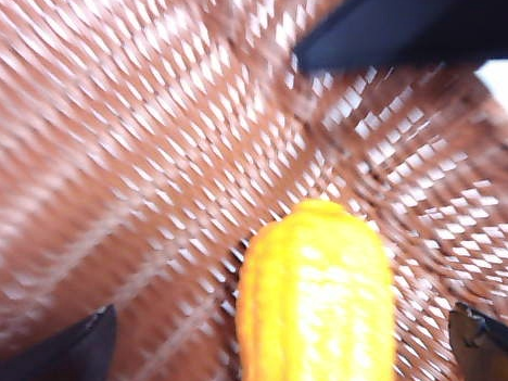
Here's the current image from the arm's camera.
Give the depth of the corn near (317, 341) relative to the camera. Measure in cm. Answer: 12.1 cm
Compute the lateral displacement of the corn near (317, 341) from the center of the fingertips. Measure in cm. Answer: right: 0.8 cm
